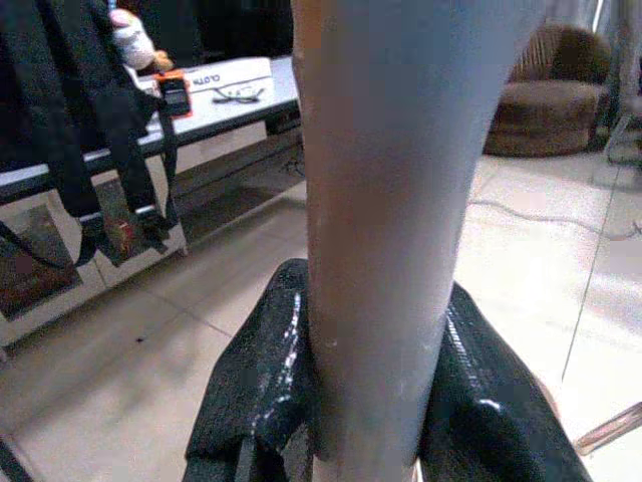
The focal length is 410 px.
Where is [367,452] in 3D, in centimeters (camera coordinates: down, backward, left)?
(3.4, -6.8, -0.7)

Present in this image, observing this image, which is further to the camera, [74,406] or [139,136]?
[74,406]

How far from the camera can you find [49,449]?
88.5 centimetres

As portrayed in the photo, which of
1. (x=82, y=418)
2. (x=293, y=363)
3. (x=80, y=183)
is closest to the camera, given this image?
(x=293, y=363)

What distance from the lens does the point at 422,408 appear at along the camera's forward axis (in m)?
0.066

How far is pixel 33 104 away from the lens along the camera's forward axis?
1.584 ft

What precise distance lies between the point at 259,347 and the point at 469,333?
3.2cm

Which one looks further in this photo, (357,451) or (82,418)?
(82,418)

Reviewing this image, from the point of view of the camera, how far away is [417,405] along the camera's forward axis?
0.211ft

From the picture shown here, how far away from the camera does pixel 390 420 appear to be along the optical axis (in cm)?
6.3

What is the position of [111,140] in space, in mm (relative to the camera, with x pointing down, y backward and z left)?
(-139, -549, 286)

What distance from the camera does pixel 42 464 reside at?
33.73 inches

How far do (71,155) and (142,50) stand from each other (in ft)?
0.880

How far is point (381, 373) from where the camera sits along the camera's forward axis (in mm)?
58

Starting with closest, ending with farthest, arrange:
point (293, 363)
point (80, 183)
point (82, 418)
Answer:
point (293, 363) → point (80, 183) → point (82, 418)

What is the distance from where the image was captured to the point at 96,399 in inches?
38.76

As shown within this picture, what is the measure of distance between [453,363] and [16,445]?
1.168 m

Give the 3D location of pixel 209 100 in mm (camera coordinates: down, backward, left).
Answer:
(-304, -871, 245)

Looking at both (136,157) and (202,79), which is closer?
(136,157)

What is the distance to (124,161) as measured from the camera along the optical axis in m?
0.567

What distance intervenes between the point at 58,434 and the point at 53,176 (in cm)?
69.4
